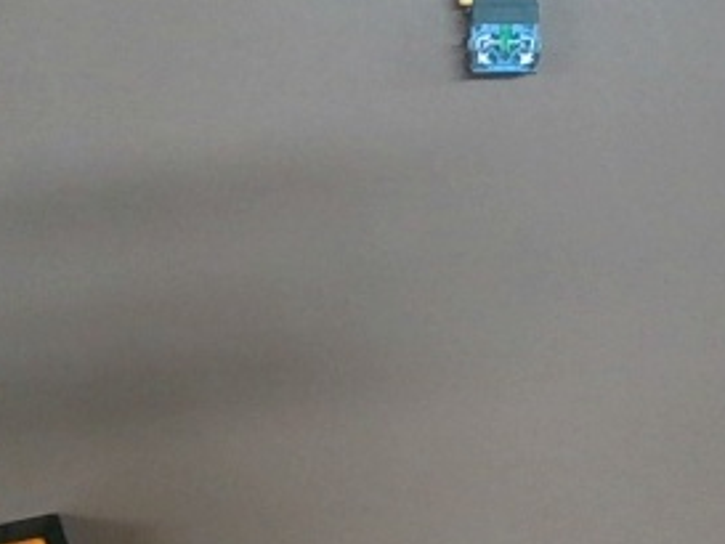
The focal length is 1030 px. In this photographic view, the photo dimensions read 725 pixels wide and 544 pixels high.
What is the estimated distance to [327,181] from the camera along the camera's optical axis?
1.789 ft

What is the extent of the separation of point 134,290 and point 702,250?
0.308 metres

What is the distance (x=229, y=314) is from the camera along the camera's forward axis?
0.563 meters

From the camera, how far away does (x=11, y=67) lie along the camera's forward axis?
53.4cm

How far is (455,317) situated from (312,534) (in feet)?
0.503

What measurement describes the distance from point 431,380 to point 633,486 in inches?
5.25

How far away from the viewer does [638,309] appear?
0.559 meters

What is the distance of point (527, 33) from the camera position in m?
0.500

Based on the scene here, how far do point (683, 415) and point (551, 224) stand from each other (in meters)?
0.135

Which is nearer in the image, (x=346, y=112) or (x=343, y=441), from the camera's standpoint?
(x=346, y=112)

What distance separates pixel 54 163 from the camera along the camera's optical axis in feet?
1.789

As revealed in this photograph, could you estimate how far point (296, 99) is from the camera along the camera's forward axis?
0.535m

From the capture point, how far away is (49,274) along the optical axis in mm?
560

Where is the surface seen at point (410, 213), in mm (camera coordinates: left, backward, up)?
(-26, -549, 31)

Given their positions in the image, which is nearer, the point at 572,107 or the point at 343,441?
the point at 572,107

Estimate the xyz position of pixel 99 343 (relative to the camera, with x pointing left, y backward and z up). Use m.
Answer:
(0.144, -0.568, -0.039)

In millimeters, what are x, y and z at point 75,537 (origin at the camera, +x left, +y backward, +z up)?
(165, -595, -153)

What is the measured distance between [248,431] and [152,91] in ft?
0.633

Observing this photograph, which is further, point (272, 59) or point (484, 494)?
point (484, 494)

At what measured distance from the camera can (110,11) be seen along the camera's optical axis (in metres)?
0.527
